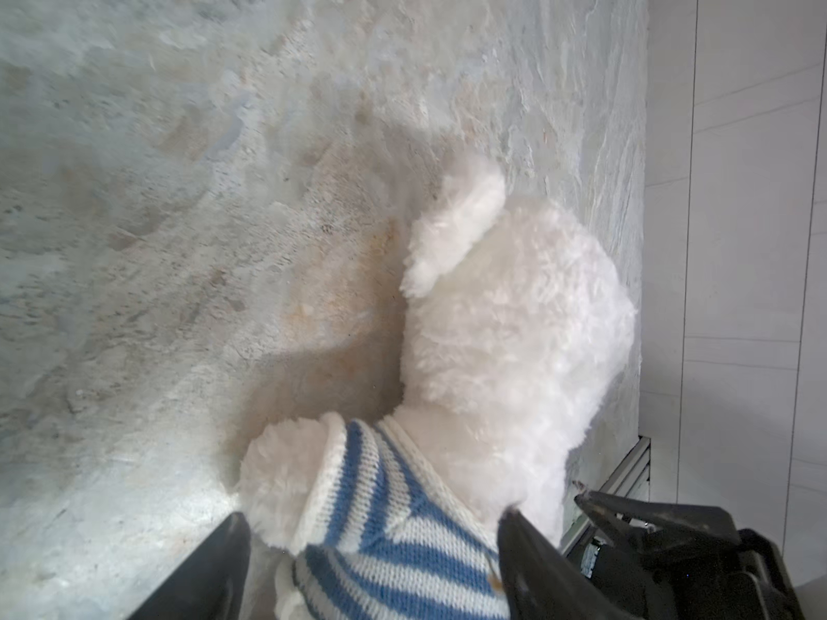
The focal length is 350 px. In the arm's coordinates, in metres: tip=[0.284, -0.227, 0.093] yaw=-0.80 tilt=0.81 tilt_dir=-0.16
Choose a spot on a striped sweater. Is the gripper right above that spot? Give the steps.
Striped sweater: at (398, 554)
Spot straight below the gripper: (295, 478)
Error right in the image: about 0.030 m
Error up in the image: about -0.026 m
Image right, in the arm's axes = (cos(yaw), sin(yaw)) = (cos(-0.80), sin(-0.80)) = (0.697, -0.717)
Image up, in the arm's axes = (-sin(yaw), cos(yaw)) = (0.717, 0.697)
Move = error right * image right + error up * image up = 0.030 * (0.697, -0.717) + (-0.026) * (0.717, 0.697) = (0.002, -0.040) m
Target = tip + move = (0.284, -0.227) + (0.002, -0.040) = (0.286, -0.267) m
Distance to move = sqrt(0.002^2 + (-0.040)^2) = 0.040 m
Lined up (within 0.02 m)? 0.040 >= 0.02, so no
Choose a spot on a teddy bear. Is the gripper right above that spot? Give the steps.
Teddy bear: at (381, 502)
Spot straight below the gripper: (295, 478)
Error right in the image: about 0.025 m
Error up in the image: about -0.009 m
Image right, in the arm's axes = (cos(yaw), sin(yaw)) = (cos(-0.80), sin(-0.80)) = (0.697, -0.717)
Image up, in the arm's axes = (-sin(yaw), cos(yaw)) = (0.717, 0.697)
Move = error right * image right + error up * image up = 0.025 * (0.697, -0.717) + (-0.009) * (0.717, 0.697) = (0.011, -0.024) m
Target = tip + move = (0.284, -0.227) + (0.011, -0.024) = (0.295, -0.251) m
Distance to move = sqrt(0.011^2 + (-0.024)^2) = 0.026 m
Lined up (within 0.02 m)? 0.026 >= 0.02, so no
